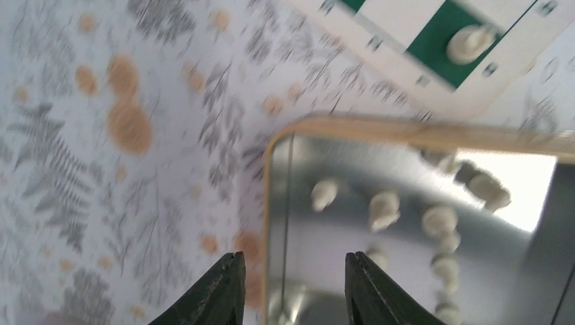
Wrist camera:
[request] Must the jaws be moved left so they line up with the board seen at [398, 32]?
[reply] nope
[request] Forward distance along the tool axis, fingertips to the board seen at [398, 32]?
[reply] approx. 11.8 cm
